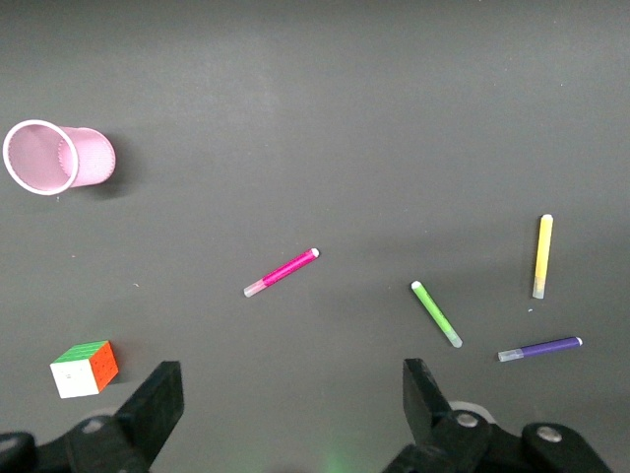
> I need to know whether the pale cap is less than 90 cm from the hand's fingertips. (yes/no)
Yes
